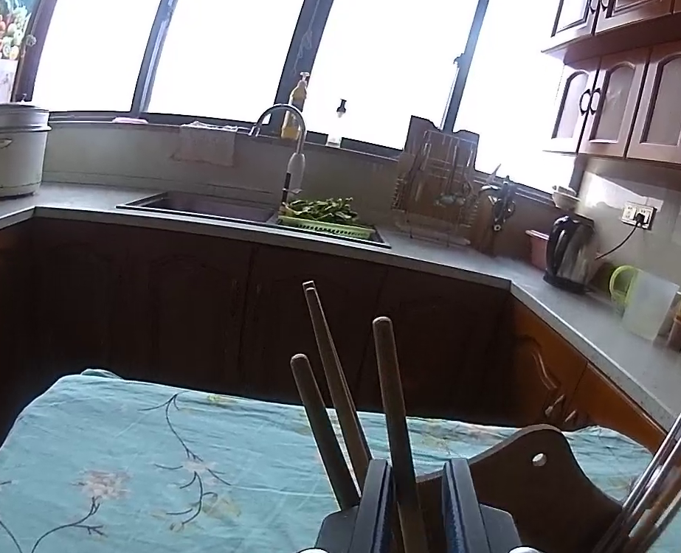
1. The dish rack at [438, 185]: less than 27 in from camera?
no
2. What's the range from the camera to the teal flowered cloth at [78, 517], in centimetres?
24.5 cm
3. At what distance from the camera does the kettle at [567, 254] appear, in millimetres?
1262 mm
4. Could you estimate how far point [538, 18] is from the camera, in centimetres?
141.0 cm
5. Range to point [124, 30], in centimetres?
152.8 cm
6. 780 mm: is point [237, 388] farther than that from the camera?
yes
